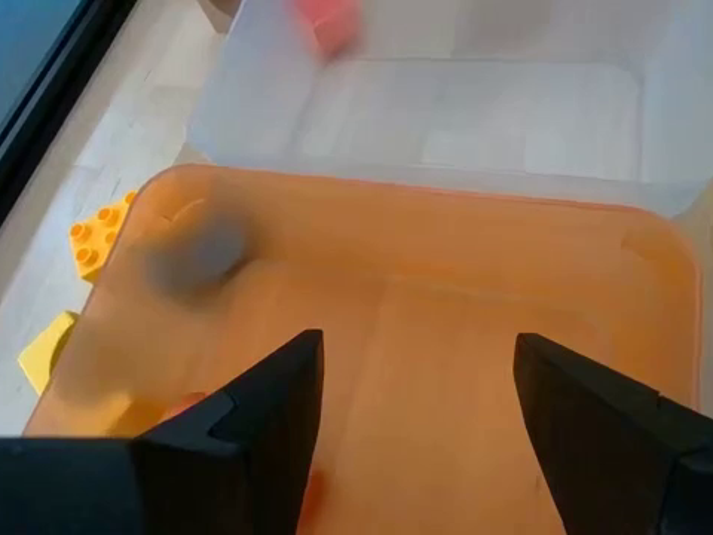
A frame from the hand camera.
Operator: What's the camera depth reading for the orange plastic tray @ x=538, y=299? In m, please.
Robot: 0.196 metres.
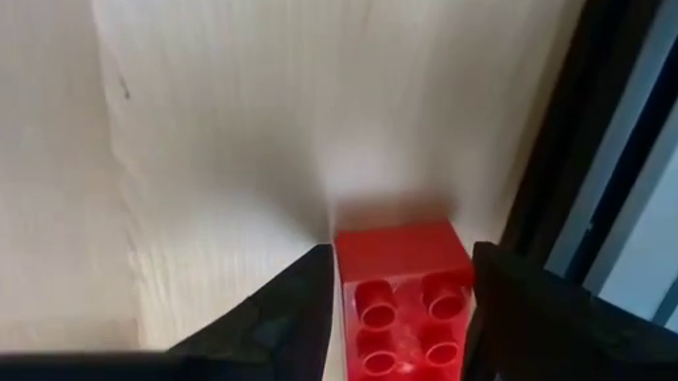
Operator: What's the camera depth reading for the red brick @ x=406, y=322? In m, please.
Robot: 0.106 metres.
